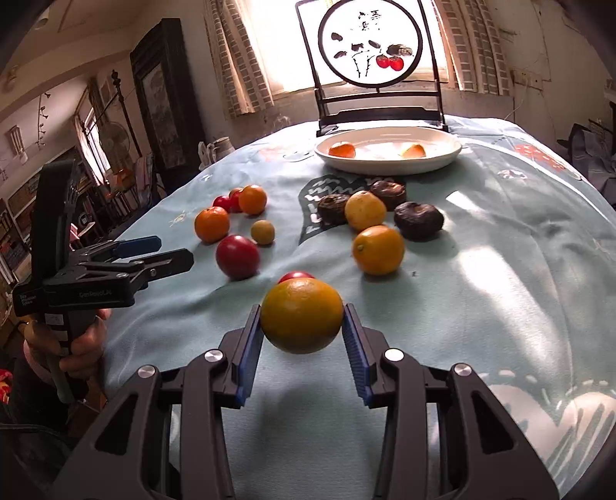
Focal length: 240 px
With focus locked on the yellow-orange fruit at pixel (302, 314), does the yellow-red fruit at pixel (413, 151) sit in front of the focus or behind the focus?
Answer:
Behind the focus.
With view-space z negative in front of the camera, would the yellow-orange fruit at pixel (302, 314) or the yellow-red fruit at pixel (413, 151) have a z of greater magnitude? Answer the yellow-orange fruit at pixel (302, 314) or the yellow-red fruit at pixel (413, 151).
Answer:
The yellow-red fruit.
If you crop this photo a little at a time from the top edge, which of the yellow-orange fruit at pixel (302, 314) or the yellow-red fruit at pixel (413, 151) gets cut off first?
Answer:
The yellow-red fruit.
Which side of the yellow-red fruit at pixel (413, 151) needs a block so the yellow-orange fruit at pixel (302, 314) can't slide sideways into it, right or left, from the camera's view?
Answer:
Left.
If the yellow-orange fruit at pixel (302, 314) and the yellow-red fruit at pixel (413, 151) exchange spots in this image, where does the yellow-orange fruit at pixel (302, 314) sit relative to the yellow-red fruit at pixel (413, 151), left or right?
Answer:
Right.
